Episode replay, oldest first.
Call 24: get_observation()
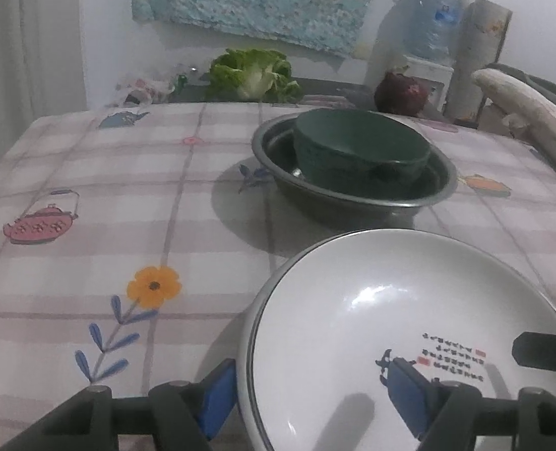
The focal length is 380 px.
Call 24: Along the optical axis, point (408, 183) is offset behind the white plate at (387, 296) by 0.060 m.
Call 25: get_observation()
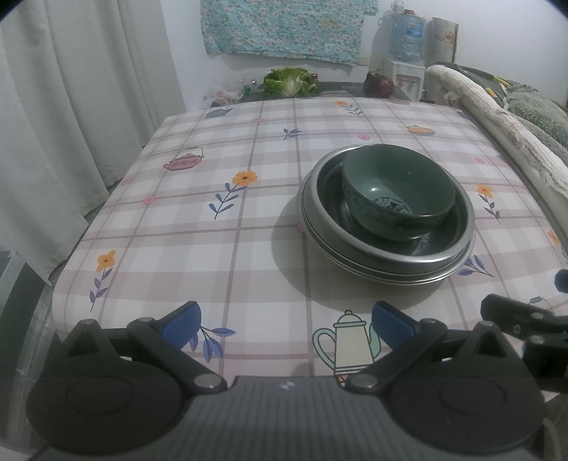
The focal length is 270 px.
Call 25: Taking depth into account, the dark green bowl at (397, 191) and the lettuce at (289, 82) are 0.585 m apart.
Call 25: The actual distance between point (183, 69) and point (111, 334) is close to 1.914 m.
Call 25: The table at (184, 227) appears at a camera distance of 0.308 m.
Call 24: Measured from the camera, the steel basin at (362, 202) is 0.235 m away.
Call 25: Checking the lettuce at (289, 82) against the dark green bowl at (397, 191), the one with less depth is the dark green bowl.
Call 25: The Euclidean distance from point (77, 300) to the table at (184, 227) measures 0.167 m.
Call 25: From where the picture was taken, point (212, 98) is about 1.773 m away.
